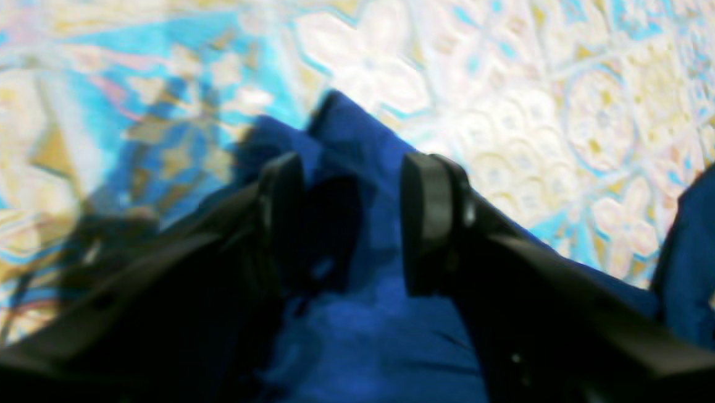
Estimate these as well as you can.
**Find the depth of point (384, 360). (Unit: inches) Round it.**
around 7in

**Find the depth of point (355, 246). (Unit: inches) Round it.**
around 7in

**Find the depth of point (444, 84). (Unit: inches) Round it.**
around 8in

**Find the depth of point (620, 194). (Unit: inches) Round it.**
around 10in

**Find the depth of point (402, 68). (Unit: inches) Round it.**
around 8in

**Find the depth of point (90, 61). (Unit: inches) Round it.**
around 6in

